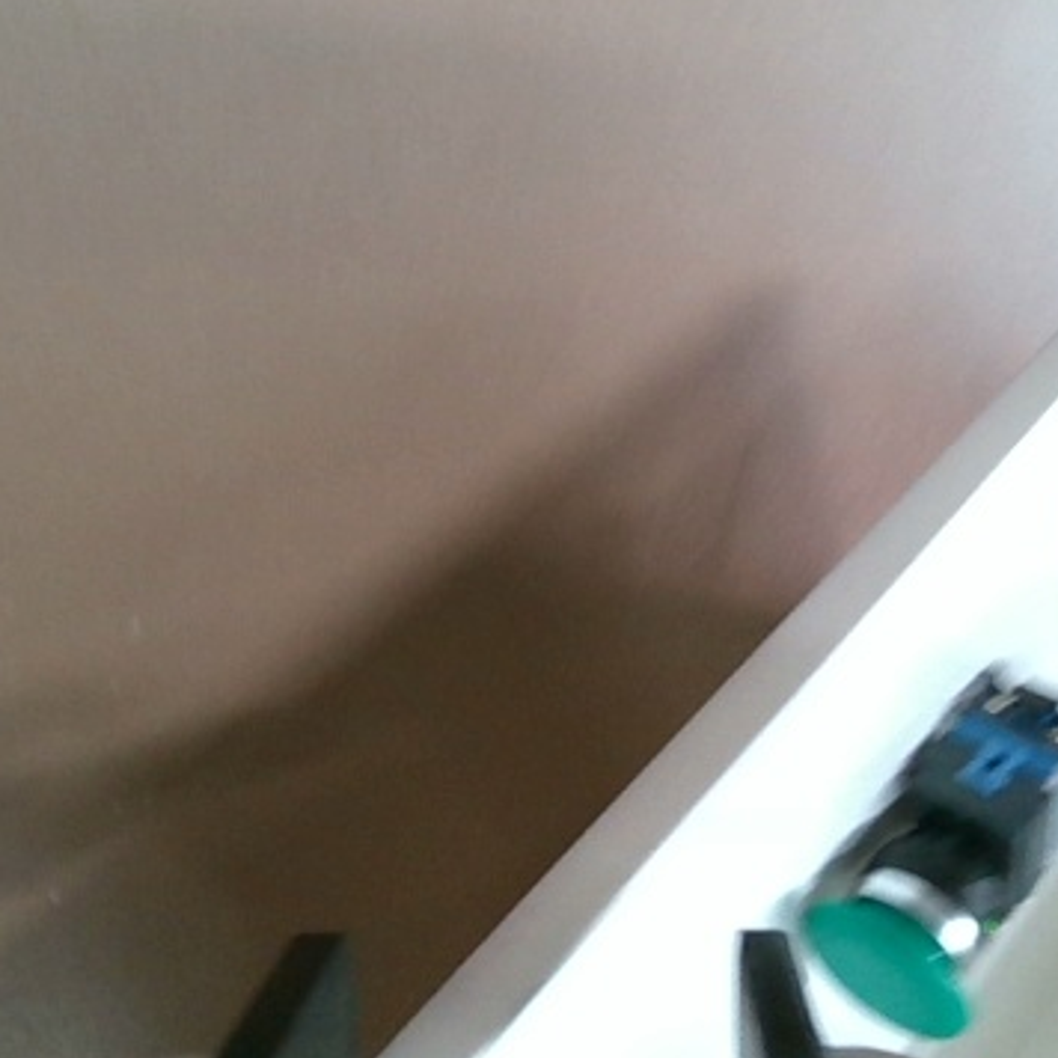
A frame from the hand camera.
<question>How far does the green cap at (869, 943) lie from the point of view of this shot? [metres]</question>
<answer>0.246</answer>
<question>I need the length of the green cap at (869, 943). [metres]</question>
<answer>0.038</answer>
